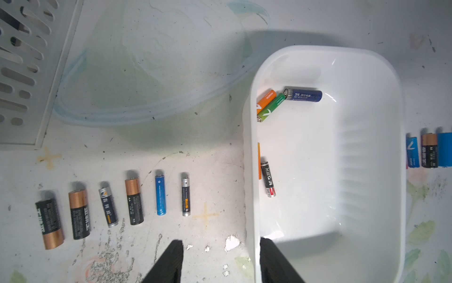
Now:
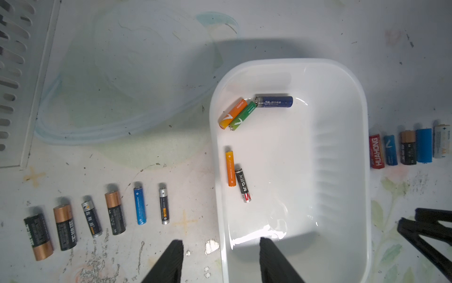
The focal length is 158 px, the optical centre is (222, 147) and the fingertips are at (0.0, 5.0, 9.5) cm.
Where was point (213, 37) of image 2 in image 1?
[244, 26]
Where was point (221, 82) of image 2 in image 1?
[263, 65]
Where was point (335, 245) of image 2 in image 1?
[361, 245]
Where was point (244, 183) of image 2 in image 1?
[270, 177]
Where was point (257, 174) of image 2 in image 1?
[282, 168]
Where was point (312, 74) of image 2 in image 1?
[348, 67]
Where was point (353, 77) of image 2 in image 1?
[392, 70]
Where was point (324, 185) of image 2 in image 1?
[349, 184]
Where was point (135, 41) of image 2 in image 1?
[165, 24]
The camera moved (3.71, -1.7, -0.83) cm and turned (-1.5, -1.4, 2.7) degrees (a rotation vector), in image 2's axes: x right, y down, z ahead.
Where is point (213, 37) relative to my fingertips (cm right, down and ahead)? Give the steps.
Match in image 1: (244, 26)
Lens distortion: small
Without the rotation = (244, 26) rotated by (1.5, 1.4, -2.7) degrees = (242, 18)
Shift in x = 242 - 213 = 29 px
Pixels from centre = 242 - 222 = 20 px
Depth = (focal length * move right - pixels from centre * move ahead) / shift = (158 * 3.71 - 20 * (-0.83)) / 29 = (586.18 - (-16.6)) / 29 = 602.78 / 29 = 20.8 cm
Right of the camera ~ -1.2 cm
Down from the camera ~ -13.6 cm
From the fingertips = (right, down, depth) - fingertips = (-1.2, -13.6, 20.8) - (0.0, 5.0, 9.5) = (-1.2, -18.6, 11.3) cm
Between the fingers? no
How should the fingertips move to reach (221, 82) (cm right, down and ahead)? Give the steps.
Match in image 1: (263, 65)
Lens distortion: small
Without the rotation = (263, 65) rotated by (1.5, 1.4, -2.7) degrees = (264, 57)
Shift in x = 264 - 221 = 43 px
Pixels from centre = 264 - 222 = 42 px
Depth = (focal length * move right - pixels from centre * move ahead) / shift = (158 * 3.71 - 42 * (-0.83)) / 43 = (586.18 - (-34.86)) / 43 = 621.04 / 43 = 14.4 cm
Right of the camera ~ -0.1 cm
Down from the camera ~ -5.6 cm
From the fingertips = (right, down, depth) - fingertips = (-0.1, -5.6, 14.4) - (0.0, 5.0, 9.5) = (-0.1, -10.6, 4.9) cm
Between the fingers? no
